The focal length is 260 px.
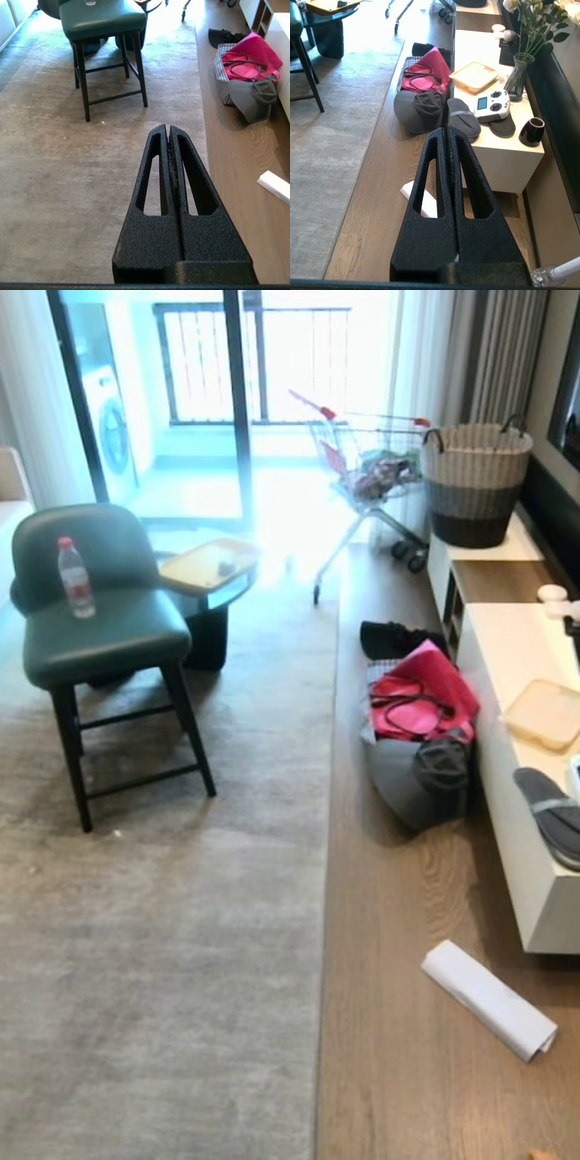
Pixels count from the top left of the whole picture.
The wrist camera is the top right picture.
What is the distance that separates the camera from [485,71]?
142.8cm

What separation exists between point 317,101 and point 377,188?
2.525 ft

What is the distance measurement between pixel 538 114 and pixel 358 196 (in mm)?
1009

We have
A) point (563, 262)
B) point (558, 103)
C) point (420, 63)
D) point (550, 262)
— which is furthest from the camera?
point (420, 63)

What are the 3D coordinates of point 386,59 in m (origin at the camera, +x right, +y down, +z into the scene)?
(-0.439, -0.768, 2.305)

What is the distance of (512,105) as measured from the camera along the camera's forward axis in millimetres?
1308

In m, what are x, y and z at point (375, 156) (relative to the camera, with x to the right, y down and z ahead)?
(-0.353, 0.070, 1.511)

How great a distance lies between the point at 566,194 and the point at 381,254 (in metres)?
0.807

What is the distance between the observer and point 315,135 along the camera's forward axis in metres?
1.584

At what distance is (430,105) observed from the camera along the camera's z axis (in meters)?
1.559

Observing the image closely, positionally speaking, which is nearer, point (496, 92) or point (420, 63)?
point (496, 92)

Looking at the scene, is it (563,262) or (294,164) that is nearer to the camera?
(563,262)

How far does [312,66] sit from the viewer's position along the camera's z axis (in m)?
2.131

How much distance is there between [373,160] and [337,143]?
0.262 m

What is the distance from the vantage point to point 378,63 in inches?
88.56

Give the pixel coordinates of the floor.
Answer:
[375,193]

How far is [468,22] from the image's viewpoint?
2005mm

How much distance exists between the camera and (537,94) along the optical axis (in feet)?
4.460
